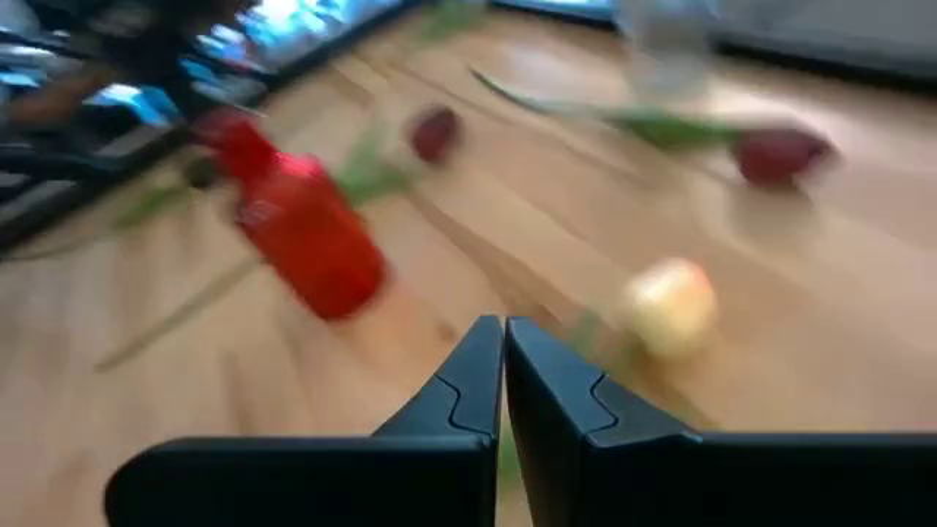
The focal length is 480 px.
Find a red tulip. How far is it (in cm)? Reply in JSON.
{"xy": [779, 152], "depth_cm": 22.2}
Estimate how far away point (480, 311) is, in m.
0.234
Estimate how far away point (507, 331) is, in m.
0.095
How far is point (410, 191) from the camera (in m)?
0.315
